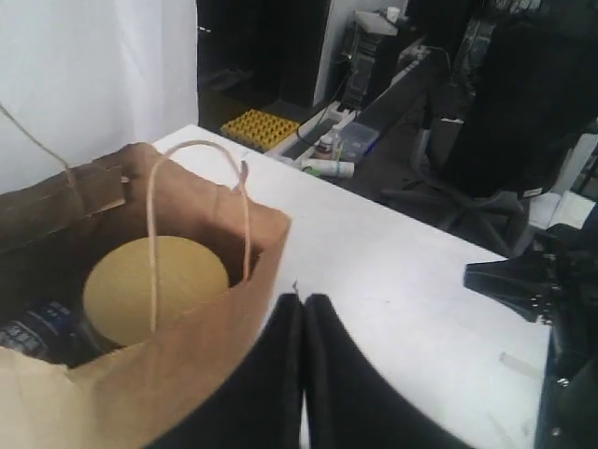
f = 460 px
Depth check: is the point at [373, 126] in front of the point at [231, 290] from the camera's point of view? Answer in JSON.
Answer:
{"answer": false}
What's the camera's distance to the point at [389, 30] (meters)? Answer in JSON.
Answer:
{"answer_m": 2.62}
Which is closer: the point at [270, 194], the point at [353, 158]? Answer in JSON.
Answer:
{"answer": "point at [270, 194]"}
What's the depth to the point at [319, 60] (meters)? Answer in JSON.
Answer:
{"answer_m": 2.58}
